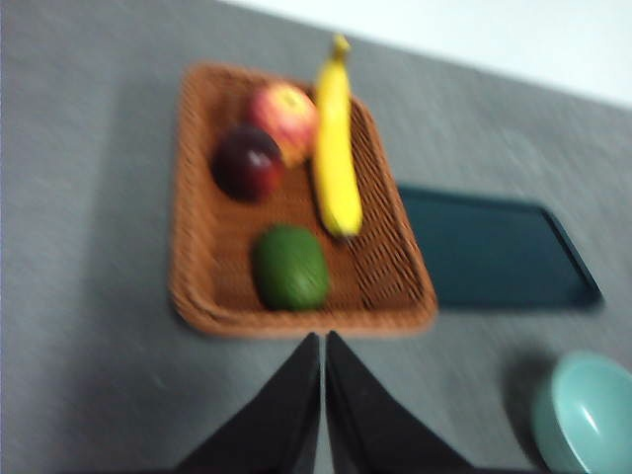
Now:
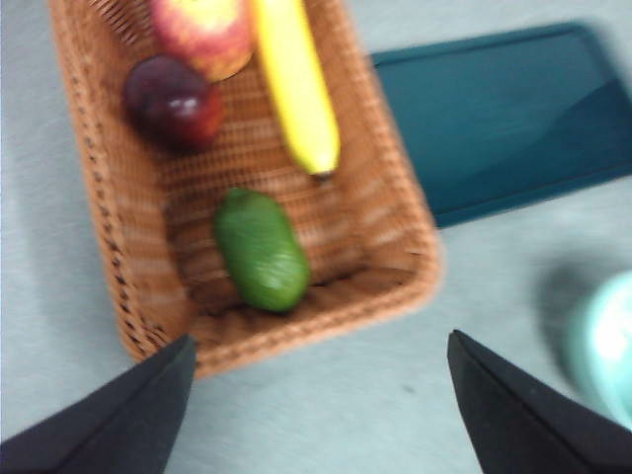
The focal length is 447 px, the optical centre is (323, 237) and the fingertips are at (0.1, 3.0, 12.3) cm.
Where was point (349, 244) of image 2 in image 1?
[356, 293]
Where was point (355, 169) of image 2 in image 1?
[369, 240]
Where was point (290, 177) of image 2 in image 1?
[319, 236]
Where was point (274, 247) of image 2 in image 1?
[310, 259]
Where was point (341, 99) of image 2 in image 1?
[366, 190]
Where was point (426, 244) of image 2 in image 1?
[423, 288]
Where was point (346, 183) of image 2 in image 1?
[360, 249]
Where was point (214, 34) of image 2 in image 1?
[291, 126]
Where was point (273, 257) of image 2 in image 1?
[308, 263]
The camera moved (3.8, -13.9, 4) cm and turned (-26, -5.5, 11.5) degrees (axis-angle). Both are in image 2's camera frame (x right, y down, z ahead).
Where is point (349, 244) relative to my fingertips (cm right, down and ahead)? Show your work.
Same point in image 1: (356, 293)
Lens distortion: small
Without the rotation = (356, 293) rotated by (26, 5.5, -11.5) degrees = (393, 72)
Parallax in y = 72 − 244 = -172 px
Pixels from centre = 72 − 237 = -165 px
Depth = (focal length × move down − pixels from centre × move ahead) / parallax = (447 × (-13.9) − (-165) × 4) / (-172) = (-6213.3 − (-660)) / (-172) = -5553.3 / (-172) = 32.3 cm
Right of the camera = (x − centre x) × depth / focal length = (349 − 323) × 32.3 / 447 = 1.9 cm
Down from the camera = (y − centre y) × depth / focal length = (244 − 237) × 32.3 / 447 = 0.5 cm
From the fingertips = (right, down, depth) − fingertips = (1.9, 0.5, 32.3) − (0.1, 3.0, 12.3) = (1.8, -2.5, 20.0) cm
Would the fingertips close on that exact spot? no
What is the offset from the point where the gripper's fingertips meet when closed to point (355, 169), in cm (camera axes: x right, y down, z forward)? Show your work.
Same point in image 1: (369, 240)
Lens distortion: small
Without the rotation = (369, 240) rotated by (26, 5.5, -11.5) degrees = (399, 6)
Parallax in y = 6 − 169 = -163 px
Pixels from centre = 6 − 237 = -231 px
Depth = (focal length × move down − pixels from centre × move ahead) / parallax = (447 × (-13.9) − (-231) × 4) / (-163) = (-6213.3 − (-924)) / (-163) = -5289.3 / (-163) = 32.4 cm
Right of the camera = (x − centre x) × depth / focal length = (355 − 323) × 32.4 / 447 = 2.3 cm
Down from the camera = (y − centre y) × depth / focal length = (169 − 237) × 32.4 / 447 = -4.9 cm
From the fingertips = (right, down, depth) − fingertips = (2.3, -4.9, 32.4) − (0.1, 3.0, 12.3) = (2.2, -7.9, 20.1) cm
Would the fingertips close on that exact spot? no
